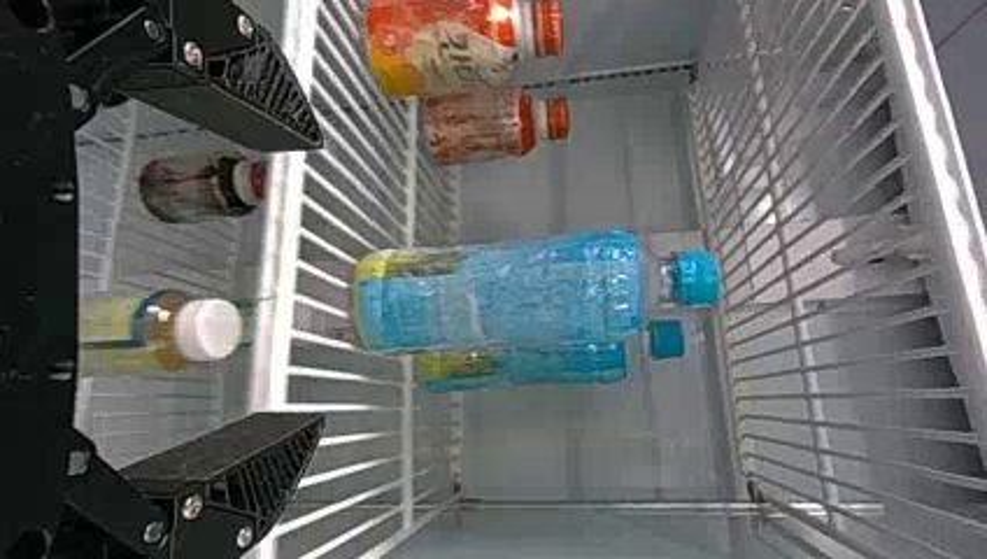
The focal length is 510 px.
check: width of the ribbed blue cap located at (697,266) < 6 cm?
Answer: Yes
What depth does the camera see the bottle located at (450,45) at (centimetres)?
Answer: 32.1 cm
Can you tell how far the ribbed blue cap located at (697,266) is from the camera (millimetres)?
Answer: 280 mm
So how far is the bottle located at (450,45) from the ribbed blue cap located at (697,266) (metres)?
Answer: 0.204 m
